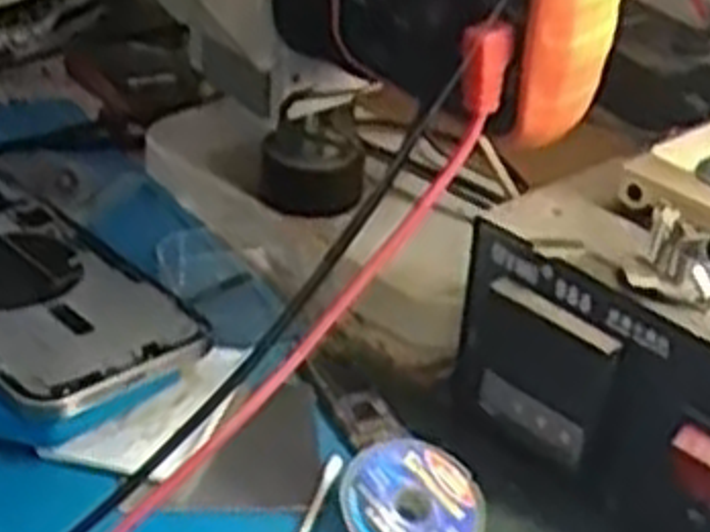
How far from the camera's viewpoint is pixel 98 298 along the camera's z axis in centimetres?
47.6

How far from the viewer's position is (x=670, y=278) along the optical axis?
0.400 meters

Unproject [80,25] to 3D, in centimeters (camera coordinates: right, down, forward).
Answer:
(-14.3, -12.5, 71.5)

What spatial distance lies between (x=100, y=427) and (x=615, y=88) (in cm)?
29.9

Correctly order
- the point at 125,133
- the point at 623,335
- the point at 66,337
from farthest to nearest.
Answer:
the point at 125,133 → the point at 66,337 → the point at 623,335

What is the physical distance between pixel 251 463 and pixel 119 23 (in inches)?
13.94

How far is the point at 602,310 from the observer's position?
41.5cm

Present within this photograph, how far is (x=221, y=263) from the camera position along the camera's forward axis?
1.836 ft

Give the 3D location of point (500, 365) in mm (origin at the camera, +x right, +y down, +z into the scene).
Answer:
(47, 32, 448)

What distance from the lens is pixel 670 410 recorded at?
40.1cm

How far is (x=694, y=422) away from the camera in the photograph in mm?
396

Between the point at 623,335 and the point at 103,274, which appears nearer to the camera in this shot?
the point at 623,335

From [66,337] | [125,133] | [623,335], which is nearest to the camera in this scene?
[623,335]

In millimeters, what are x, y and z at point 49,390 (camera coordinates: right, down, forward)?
(-96, 39, 432)

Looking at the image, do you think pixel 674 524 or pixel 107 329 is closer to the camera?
pixel 674 524

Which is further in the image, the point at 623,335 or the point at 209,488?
the point at 209,488

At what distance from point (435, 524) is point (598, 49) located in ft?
0.506

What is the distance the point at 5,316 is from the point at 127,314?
0.044m

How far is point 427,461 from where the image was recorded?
17.29 inches

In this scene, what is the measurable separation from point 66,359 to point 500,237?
0.144 meters

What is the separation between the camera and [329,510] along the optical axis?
17.10 inches

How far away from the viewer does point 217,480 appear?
0.467 metres

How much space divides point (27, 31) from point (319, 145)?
16.6cm
